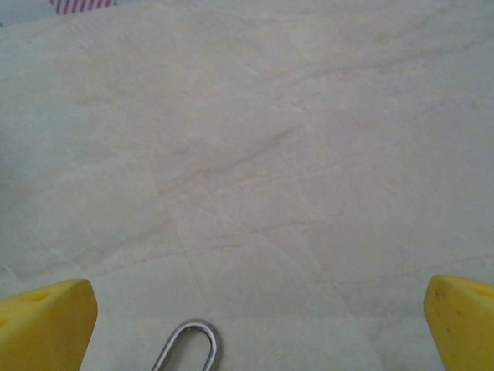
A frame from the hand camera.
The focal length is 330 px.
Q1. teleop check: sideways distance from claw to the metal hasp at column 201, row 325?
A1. Left by 1.0 in

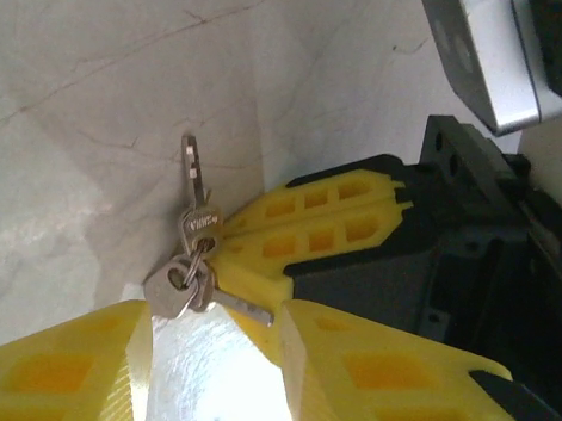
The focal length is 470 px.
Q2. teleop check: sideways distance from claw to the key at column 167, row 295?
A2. Left by 0.6 in

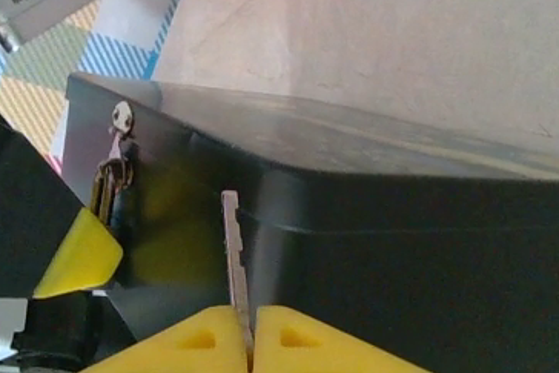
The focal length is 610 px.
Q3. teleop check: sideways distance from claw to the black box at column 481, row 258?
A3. Right by 2.7 in

